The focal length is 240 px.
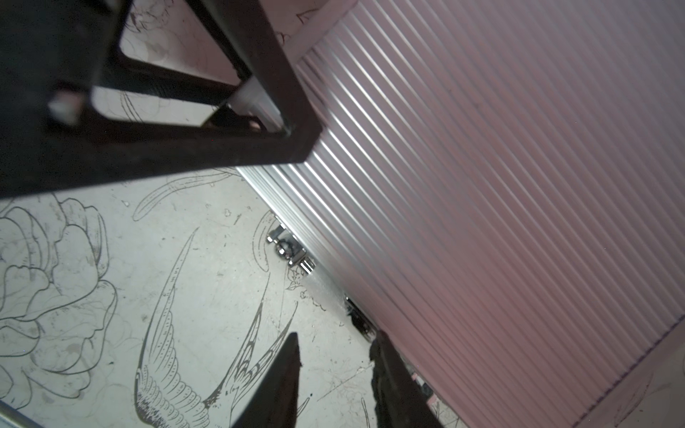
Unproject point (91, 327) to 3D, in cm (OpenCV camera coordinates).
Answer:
(-15.7, 7.1, 15.4)

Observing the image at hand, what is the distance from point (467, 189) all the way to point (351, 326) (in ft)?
0.364

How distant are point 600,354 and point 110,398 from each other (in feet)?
0.930

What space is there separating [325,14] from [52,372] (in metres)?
0.253

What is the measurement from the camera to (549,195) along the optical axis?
0.110 m

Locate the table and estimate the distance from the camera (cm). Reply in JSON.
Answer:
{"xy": [207, 259], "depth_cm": 15.6}

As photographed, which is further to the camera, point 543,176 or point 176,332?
point 176,332

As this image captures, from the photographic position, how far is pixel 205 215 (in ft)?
0.508

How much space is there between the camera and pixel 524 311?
112 mm

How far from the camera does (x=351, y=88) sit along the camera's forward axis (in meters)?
0.099

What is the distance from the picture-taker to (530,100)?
0.107 m

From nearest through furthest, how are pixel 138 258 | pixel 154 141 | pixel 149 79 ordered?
pixel 154 141 < pixel 149 79 < pixel 138 258

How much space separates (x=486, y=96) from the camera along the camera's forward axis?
105mm

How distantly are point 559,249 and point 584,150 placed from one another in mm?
44

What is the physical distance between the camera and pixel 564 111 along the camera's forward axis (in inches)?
4.31

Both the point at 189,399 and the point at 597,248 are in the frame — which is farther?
the point at 189,399

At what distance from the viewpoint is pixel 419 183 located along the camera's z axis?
0.337 ft

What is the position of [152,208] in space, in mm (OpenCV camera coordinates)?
(-117, -1, 153)

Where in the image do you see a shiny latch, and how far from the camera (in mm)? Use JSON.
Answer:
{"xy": [291, 251], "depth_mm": 158}
